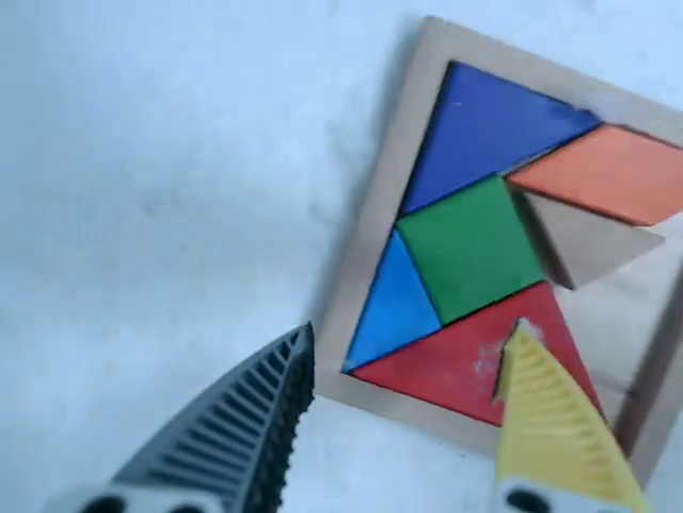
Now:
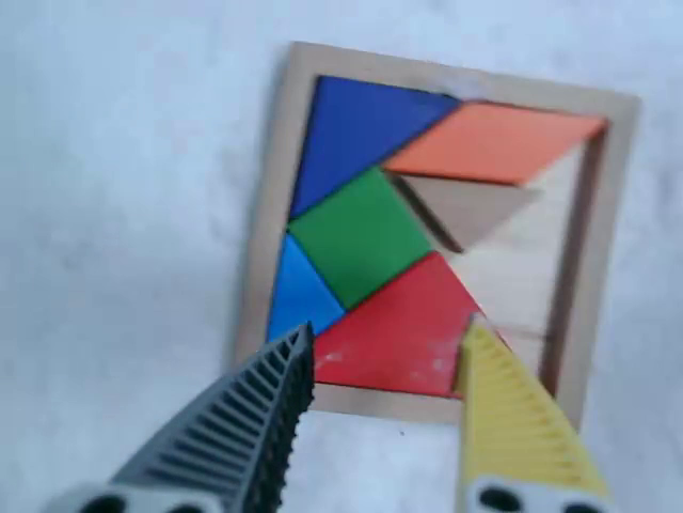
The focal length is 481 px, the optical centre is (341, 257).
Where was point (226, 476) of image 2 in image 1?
on the gripper
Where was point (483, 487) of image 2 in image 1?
on the gripper
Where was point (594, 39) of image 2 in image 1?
out of view
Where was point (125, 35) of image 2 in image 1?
out of view
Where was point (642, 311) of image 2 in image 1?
out of view
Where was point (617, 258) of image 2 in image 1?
out of view
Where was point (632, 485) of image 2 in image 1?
out of view
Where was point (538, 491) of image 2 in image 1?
on the gripper
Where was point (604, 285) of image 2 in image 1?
out of view
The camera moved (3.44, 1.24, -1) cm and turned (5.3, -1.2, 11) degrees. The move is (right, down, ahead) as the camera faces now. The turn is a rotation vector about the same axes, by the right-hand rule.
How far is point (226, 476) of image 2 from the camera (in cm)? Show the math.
Same point in image 1: it moves with the camera, so can't triangulate
Estimated depth ~ 8.0 cm
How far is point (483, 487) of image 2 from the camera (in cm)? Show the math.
Same point in image 1: it moves with the camera, so can't triangulate
Estimated depth ~ 7.6 cm
